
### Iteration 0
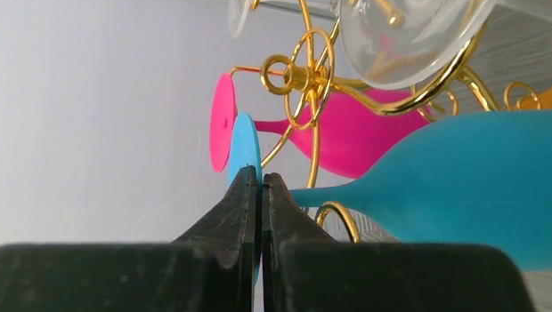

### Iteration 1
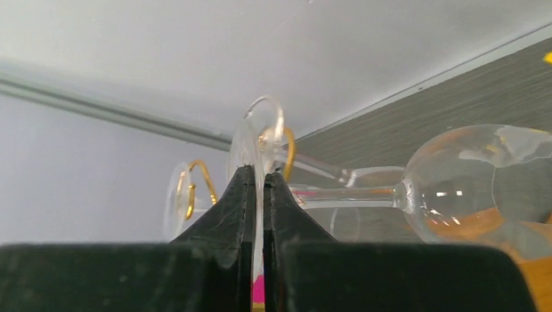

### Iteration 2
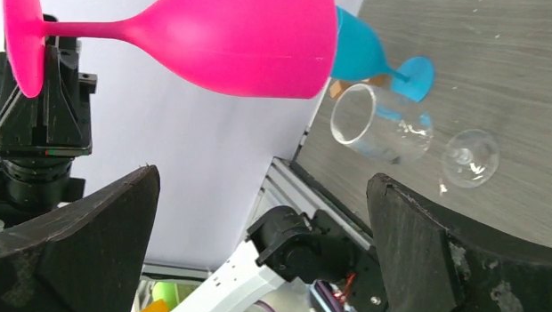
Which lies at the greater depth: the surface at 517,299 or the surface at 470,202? The surface at 470,202 is farther.
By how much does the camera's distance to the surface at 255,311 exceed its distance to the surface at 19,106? That's about 49.9 cm.
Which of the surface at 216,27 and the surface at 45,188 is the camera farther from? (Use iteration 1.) The surface at 45,188 sits farther back.
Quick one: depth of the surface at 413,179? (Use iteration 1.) 19.2 cm, roughly.
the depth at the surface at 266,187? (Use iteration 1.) It's 12.5 cm away.
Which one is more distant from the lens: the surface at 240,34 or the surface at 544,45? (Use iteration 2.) It's the surface at 544,45.
